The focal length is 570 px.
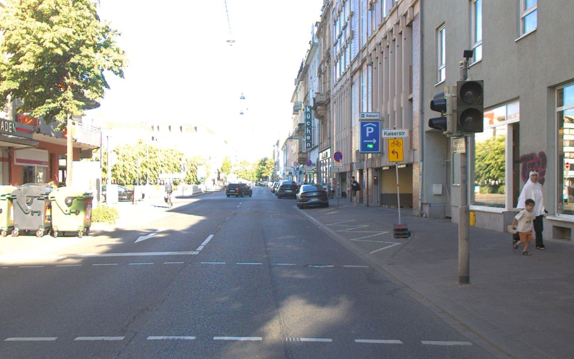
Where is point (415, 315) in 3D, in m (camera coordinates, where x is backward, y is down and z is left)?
(-6.97, 1.57, -1.56)

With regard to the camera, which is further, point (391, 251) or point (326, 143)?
point (326, 143)

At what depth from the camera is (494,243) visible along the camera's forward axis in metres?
12.9

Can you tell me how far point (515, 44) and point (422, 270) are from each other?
7.23 metres

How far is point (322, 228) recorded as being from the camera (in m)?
21.0

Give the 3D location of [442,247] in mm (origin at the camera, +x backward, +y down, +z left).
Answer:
(-12854, 1441, -3463)

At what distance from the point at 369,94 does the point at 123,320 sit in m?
29.1

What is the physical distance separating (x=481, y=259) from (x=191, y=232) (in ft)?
32.1

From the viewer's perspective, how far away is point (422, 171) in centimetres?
2238

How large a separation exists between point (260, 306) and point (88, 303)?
2268 mm

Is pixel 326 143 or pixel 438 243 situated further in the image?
pixel 326 143

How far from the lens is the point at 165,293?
8.09 metres

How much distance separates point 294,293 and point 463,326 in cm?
244

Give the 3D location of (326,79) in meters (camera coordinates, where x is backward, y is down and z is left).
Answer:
(-54.99, -9.12, -3.81)

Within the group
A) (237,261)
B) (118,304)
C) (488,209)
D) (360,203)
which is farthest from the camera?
(360,203)

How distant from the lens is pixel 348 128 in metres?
41.7

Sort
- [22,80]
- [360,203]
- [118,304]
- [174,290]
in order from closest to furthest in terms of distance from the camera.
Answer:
[118,304] → [174,290] → [22,80] → [360,203]

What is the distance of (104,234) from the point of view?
59.8 ft

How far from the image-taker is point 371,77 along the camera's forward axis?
33786 millimetres

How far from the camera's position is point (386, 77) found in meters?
29.7

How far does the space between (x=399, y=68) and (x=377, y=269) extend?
1809 cm

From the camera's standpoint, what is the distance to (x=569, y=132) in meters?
14.1
